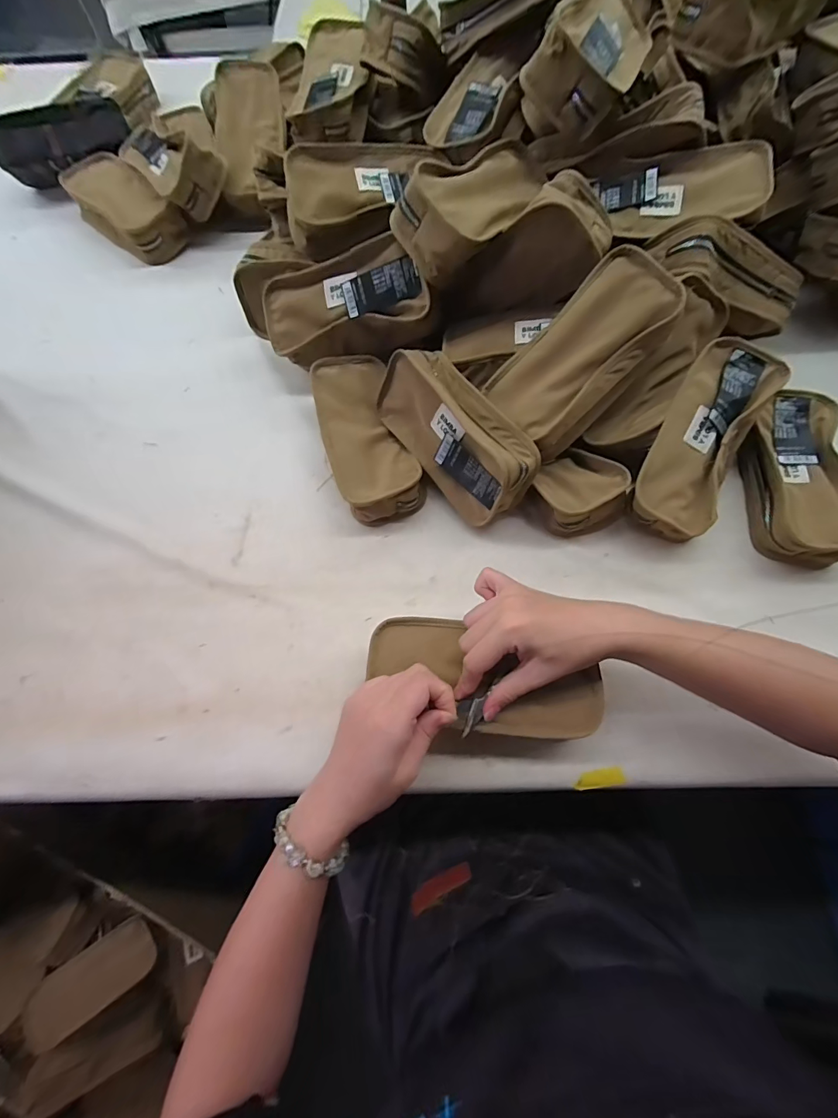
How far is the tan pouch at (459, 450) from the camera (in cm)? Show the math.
Opposite edges: (393, 355), (518, 504)
Physical size ≈ 20.1 cm
Apparent size = sqrt((518 - 393)^2 + (504 - 355)^2) = 194 px
Focal length ≈ 430 px
Depth = focal length * physical size / apparent size = 430 * 20.1 / 194 = 44.6 cm
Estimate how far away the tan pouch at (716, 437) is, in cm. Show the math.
Opposite edges: (754, 345), (656, 534)
Physical size ≈ 21.2 cm
Apparent size = sqrt((754 - 656)^2 + (534 - 345)^2) = 213 px
Depth = focal length * physical size / apparent size = 430 * 21.2 / 213 = 42.8 cm
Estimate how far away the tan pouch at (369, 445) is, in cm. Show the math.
Opposite edges: (337, 358), (394, 521)
Physical size ≈ 18.9 cm
Apparent size = sqrt((394 - 337)^2 + (521 - 358)^2) = 173 px
Depth = focal length * physical size / apparent size = 430 * 18.9 / 173 = 47.0 cm
